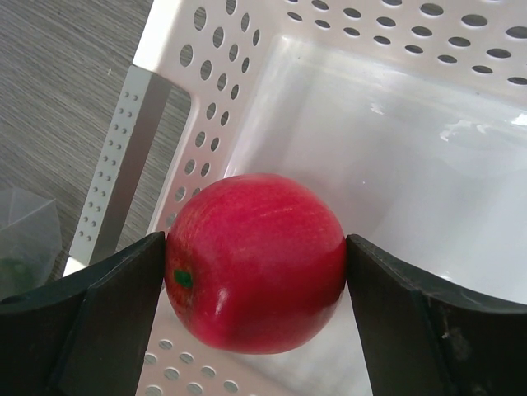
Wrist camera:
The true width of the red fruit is 7.1 cm.
